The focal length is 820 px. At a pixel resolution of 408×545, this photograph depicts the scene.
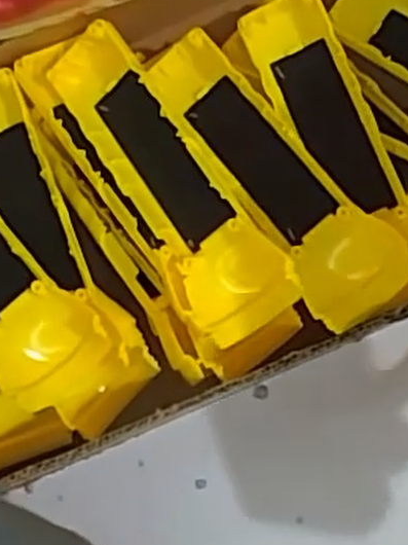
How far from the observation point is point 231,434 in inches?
15.72

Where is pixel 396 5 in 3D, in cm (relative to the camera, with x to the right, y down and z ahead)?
(10.4, -14.4, 44.1)

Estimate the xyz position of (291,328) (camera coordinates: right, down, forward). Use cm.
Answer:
(4.3, 2.7, 40.7)

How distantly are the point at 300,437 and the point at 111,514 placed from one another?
9.6cm

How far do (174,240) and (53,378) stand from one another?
0.279 feet

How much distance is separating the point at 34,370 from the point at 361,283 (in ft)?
0.503

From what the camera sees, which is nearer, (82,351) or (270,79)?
(82,351)

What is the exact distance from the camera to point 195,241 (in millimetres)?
390

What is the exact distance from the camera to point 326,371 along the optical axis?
40.5cm

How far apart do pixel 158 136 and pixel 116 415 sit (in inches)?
5.47

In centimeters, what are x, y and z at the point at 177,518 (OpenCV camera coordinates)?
(-1.3, 11.4, 38.8)

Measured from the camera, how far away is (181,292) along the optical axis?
378 millimetres

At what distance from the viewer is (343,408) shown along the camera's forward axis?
15.81 inches

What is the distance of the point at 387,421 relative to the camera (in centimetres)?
40.0

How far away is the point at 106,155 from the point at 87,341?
9.0 cm

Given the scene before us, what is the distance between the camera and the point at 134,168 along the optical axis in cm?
40.3

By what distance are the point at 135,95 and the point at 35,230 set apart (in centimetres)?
8.3

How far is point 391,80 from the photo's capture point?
1.450ft

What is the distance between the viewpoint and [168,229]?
39.3 cm
